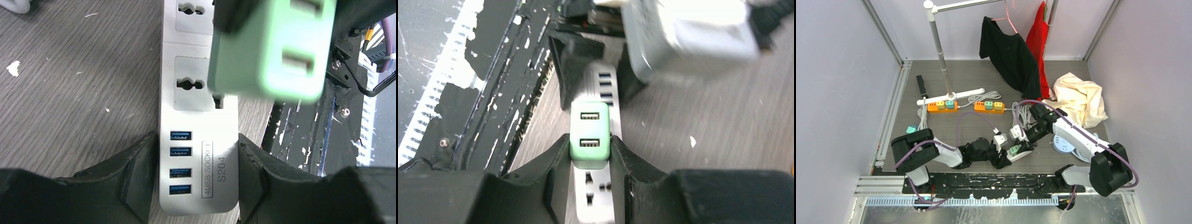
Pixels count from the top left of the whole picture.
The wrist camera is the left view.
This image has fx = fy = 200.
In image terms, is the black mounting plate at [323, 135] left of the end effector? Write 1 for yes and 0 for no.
0
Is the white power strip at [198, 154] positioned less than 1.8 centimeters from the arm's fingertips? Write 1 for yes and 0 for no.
0
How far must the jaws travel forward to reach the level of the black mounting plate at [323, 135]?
about 3.4 centimeters
